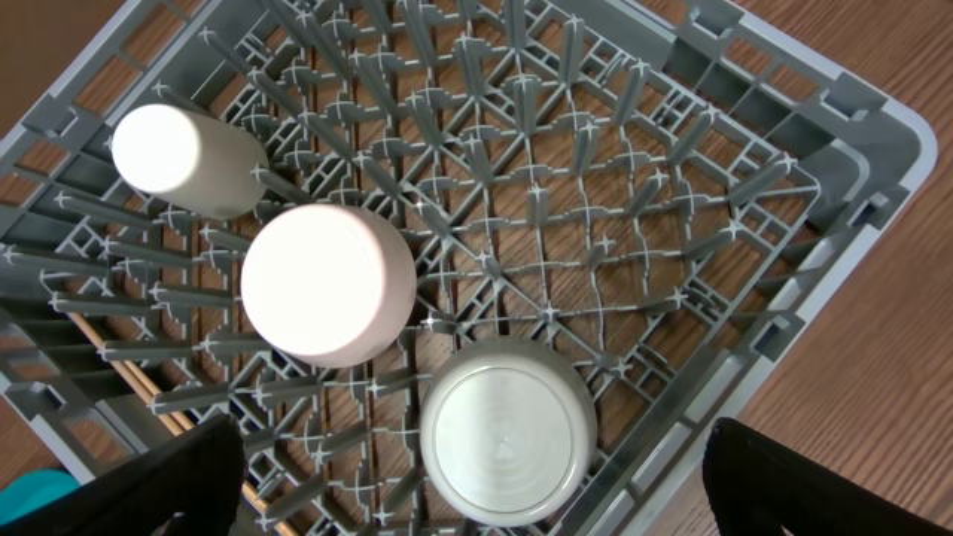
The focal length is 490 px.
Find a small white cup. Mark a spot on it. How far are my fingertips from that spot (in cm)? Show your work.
Where the fingertips would meet: pixel (471, 443), depth ≈ 9.5 cm
Small white cup: pixel (186, 157), depth ≈ 30.3 cm
Forward = object depth − fingertip depth = 30.3 − 9.5 = 20.8 cm
Right of the fingertips ≈ -18.0 cm
Down from the fingertips ≈ -10.4 cm
Distance = √(forward² + right² + down²) = √(20.8² + (-18.0)² + (-10.4)²) = 29.4 cm
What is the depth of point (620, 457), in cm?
33.7
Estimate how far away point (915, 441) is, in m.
0.333
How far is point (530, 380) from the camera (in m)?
0.278
